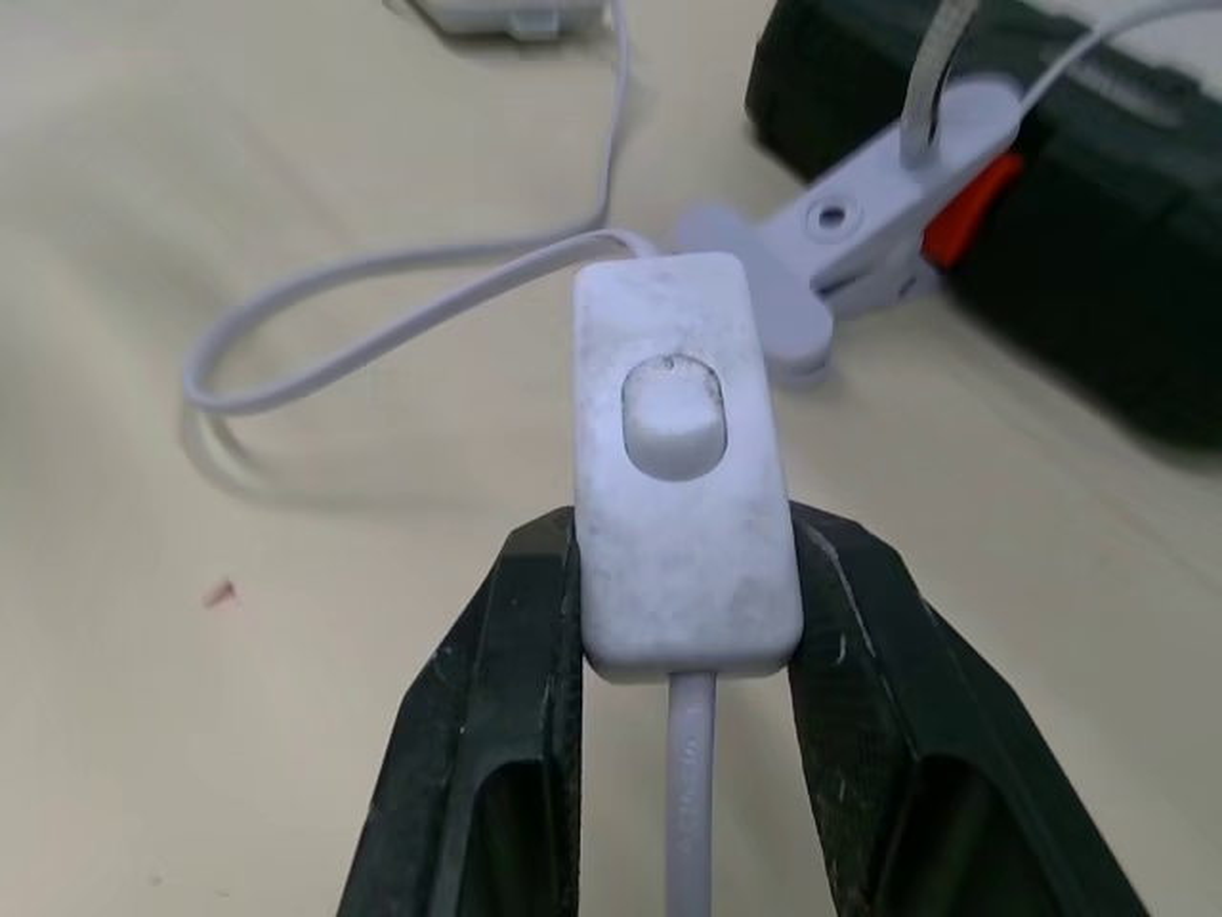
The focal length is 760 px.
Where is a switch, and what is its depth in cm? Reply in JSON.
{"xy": [682, 461], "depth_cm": 8.3}
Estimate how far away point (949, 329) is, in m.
0.28
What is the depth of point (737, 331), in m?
0.09
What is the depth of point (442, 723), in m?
0.06
